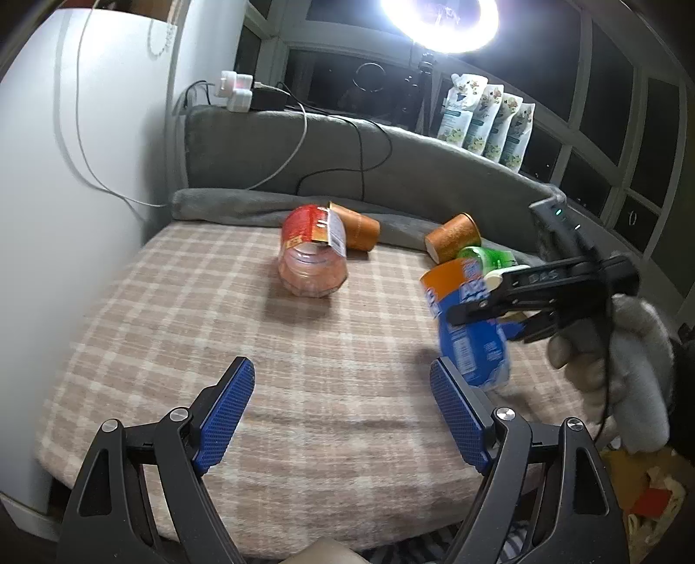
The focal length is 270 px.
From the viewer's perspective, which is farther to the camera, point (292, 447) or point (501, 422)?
point (292, 447)

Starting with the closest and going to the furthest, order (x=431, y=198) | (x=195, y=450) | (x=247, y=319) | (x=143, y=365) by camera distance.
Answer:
(x=195, y=450), (x=143, y=365), (x=247, y=319), (x=431, y=198)

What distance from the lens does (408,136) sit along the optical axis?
398 millimetres

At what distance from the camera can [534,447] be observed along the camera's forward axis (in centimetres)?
5.5

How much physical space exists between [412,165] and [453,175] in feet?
0.267

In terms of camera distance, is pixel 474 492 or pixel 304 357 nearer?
pixel 474 492

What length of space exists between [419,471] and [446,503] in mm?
38

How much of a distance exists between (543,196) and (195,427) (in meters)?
0.661

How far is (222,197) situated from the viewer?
400mm

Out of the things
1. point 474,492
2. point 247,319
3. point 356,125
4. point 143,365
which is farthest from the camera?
point 356,125

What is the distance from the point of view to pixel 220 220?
0.413 meters

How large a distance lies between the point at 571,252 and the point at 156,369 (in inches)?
14.71

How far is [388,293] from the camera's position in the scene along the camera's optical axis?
35.2 centimetres

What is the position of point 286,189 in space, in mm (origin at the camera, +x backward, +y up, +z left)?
(-453, 179, 102)

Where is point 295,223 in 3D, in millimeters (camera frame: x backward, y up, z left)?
(-304, 76, 56)

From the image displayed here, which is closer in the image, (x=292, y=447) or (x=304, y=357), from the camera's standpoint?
(x=292, y=447)

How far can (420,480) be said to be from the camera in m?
0.161

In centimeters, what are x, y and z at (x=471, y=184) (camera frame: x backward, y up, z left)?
(-43.9, 19.8, -24.4)

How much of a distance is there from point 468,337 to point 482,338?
0.53 inches

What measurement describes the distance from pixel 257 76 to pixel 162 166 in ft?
2.463

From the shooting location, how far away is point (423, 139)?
0.402 meters

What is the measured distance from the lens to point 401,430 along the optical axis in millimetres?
198

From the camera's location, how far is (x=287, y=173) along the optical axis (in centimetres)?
43.4
